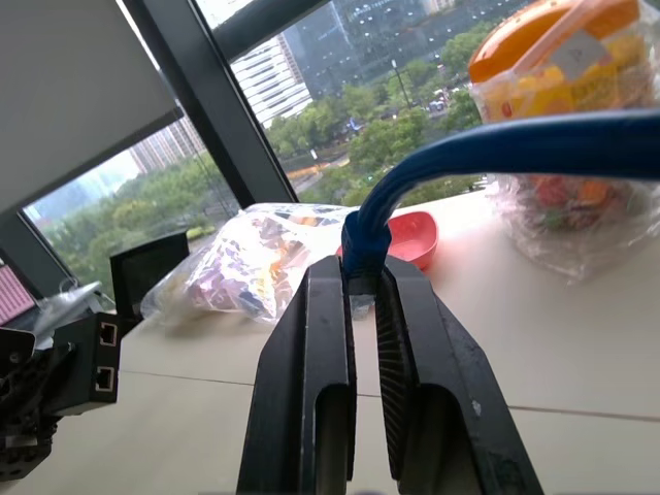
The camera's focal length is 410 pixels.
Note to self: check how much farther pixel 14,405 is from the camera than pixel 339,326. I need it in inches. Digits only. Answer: 6
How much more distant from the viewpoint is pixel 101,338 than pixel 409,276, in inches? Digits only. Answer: 6
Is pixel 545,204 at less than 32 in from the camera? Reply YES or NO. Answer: YES.
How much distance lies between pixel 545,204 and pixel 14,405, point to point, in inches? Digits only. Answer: 17
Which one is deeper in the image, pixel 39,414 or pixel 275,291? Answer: pixel 275,291
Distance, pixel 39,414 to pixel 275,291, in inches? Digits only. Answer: 13
